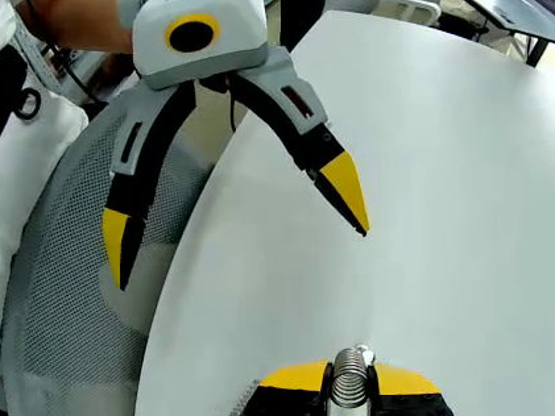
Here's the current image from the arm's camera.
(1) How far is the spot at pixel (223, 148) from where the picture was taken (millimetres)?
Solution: 388 mm
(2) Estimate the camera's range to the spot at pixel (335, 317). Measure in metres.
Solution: 0.243 m
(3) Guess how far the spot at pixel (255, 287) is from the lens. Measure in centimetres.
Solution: 27.0 cm
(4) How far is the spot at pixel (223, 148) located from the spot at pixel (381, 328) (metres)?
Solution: 0.306 m
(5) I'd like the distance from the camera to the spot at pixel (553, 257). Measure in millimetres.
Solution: 211 mm
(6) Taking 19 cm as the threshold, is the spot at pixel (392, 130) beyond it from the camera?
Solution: yes
